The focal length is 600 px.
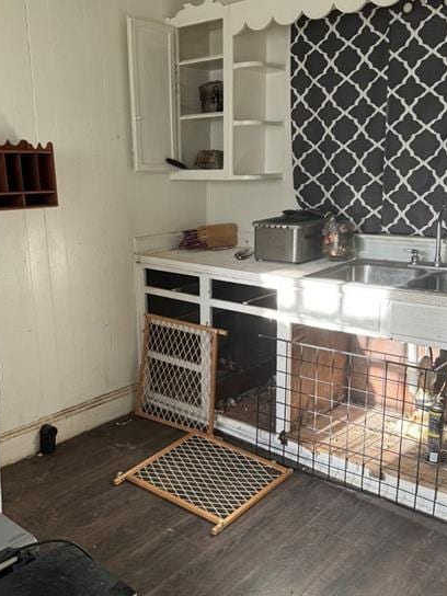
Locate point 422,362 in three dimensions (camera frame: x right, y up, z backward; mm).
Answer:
(972, -315, -2968)

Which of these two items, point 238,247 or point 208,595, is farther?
point 238,247

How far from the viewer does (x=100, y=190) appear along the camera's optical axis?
2971 mm

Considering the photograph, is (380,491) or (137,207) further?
(137,207)

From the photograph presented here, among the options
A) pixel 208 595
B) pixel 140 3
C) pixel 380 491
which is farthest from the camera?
pixel 140 3

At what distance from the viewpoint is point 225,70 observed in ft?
9.81

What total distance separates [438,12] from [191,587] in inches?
97.8

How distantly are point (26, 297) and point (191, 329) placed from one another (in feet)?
2.69

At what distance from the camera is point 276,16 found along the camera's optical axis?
278 cm

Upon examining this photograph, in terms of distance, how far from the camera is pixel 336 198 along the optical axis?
119 inches

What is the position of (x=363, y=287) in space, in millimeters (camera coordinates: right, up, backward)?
(561, 41, -2440)

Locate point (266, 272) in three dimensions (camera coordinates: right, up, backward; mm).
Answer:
(195, 116, -2731)

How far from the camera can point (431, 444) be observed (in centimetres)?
261

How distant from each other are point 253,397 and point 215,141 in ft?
4.98

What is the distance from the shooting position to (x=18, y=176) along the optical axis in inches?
96.3

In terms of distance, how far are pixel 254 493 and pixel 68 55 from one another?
2.12 metres

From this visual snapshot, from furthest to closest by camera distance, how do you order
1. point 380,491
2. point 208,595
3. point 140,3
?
point 140,3 > point 380,491 > point 208,595

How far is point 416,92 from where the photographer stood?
2.71 metres

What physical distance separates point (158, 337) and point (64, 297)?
584 mm

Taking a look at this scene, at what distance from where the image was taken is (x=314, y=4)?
8.71ft

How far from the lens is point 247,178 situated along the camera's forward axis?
3073 millimetres

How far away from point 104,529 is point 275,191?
1.96 m

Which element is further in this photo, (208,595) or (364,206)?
(364,206)
